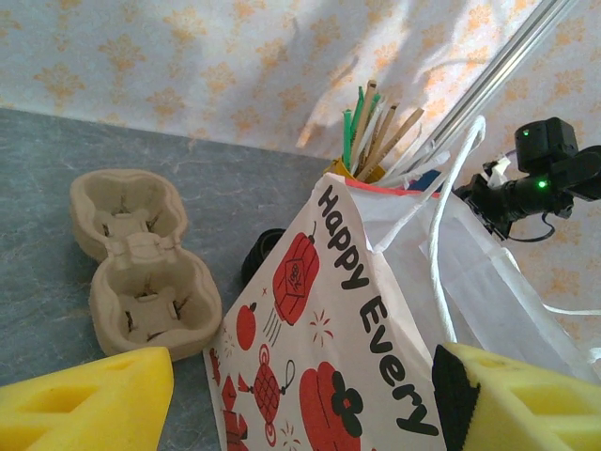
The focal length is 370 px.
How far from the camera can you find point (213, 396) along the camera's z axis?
352 millimetres

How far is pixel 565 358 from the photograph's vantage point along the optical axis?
0.702 feet

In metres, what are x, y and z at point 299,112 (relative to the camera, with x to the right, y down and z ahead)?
(0.006, -0.217, 0.704)

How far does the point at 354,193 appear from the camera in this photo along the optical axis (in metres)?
0.238

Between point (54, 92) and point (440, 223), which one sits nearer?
point (440, 223)

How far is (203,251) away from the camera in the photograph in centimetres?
47.3

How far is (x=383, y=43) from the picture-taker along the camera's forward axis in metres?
0.654

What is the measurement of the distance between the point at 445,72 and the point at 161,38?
56.1 centimetres

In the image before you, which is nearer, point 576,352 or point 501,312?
point 576,352

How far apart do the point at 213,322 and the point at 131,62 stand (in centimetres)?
40.4

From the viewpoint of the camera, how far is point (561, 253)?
0.694 meters

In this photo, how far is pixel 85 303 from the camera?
14.31 inches

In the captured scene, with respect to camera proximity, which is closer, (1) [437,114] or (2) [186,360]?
(2) [186,360]

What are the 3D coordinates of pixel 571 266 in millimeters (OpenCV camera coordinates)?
(512, 74, 679)

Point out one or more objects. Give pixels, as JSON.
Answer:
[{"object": "black lid", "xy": [261, 256]}]

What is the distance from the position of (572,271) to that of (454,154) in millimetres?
356

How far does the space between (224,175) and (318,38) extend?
0.892 ft

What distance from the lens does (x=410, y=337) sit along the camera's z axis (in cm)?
15.8
